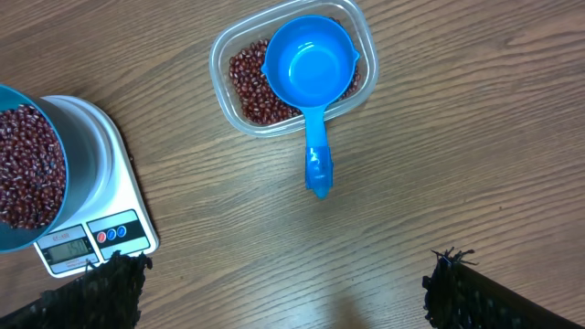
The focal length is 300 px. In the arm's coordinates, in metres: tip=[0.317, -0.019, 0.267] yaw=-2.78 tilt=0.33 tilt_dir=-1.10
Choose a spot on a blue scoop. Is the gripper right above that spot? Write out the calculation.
Blue scoop: at (312, 58)
Spot straight below the gripper: (299, 170)
Gap right in the image ≈ 0.014 m
Gap up in the image ≈ 0.126 m
Image right, in the arm's axes = (cos(yaw), sin(yaw)) = (cos(-2.78), sin(-2.78)) = (-0.935, -0.354)
Image up, in the arm's axes = (-sin(yaw), cos(yaw)) = (0.354, -0.935)
Move = gap right × image right + gap up × image up = 0.014 × (-0.935, -0.354) + 0.126 × (0.354, -0.935) = (0.032, -0.123) m
Target = tip + move = (0.317, -0.019) + (0.032, -0.123) = (0.349, -0.142) m
Distance to move = √(0.032² + (-0.123)²) = 0.127 m
Lined up (within 0.02 m)? 0.127 ≥ 0.02, so no
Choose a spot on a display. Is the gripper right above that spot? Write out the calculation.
Display: at (71, 249)
Spot straight below the gripper: (299, 170)
Gap right in the image ≈ -0.292 m
Gap up in the image ≈ -0.105 m
Image right, in the arm's axes = (cos(yaw), sin(yaw)) = (cos(-2.78), sin(-2.78)) = (-0.935, -0.354)
Image up, in the arm's axes = (-sin(yaw), cos(yaw)) = (0.354, -0.935)
Move = gap right × image right + gap up × image up = -0.292 × (-0.935, -0.354) + (-0.105) × (0.354, -0.935) = (0.236, 0.202) m
Target = tip + move = (0.317, -0.019) + (0.236, 0.202) = (0.553, 0.183) m
Distance to move = √(0.236² + 0.202²) = 0.311 m
Lined up (within 0.02 m)? 0.311 ≥ 0.02, so no
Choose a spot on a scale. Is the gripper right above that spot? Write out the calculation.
Scale: at (108, 228)
Spot straight below the gripper: (299, 170)
Gap right in the image ≈ -0.240 m
Gap up in the image ≈ -0.074 m
Image right, in the arm's axes = (cos(yaw), sin(yaw)) = (cos(-2.78), sin(-2.78)) = (-0.935, -0.354)
Image up, in the arm's axes = (-sin(yaw), cos(yaw)) = (0.354, -0.935)
Move = gap right × image right + gap up × image up = -0.240 × (-0.935, -0.354) + (-0.074) × (0.354, -0.935) = (0.198, 0.154) m
Target = tip + move = (0.317, -0.019) + (0.198, 0.154) = (0.515, 0.135) m
Distance to move = √(0.198² + 0.154²) = 0.251 m
Lined up (within 0.02 m)? 0.251 ≥ 0.02, so no
